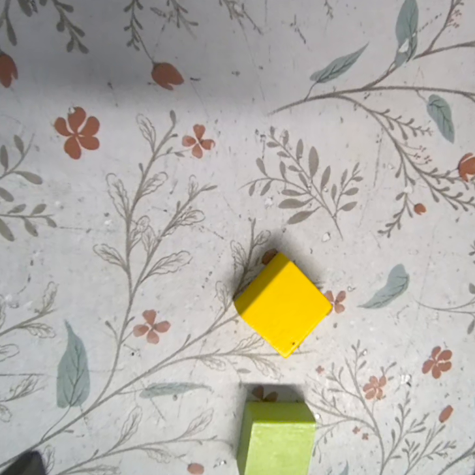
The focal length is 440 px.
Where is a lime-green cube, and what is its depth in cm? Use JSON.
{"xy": [276, 444], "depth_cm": 19.6}
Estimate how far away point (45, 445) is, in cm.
18.7
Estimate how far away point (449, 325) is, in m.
0.225
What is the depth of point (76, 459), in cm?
19.1
